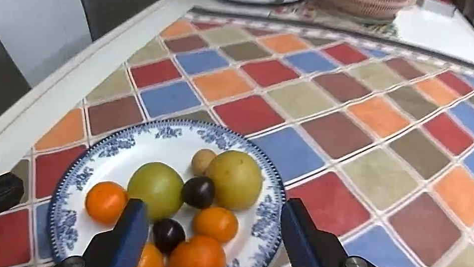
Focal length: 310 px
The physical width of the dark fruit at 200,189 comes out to 2.6cm.
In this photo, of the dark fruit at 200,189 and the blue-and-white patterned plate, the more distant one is the blue-and-white patterned plate.
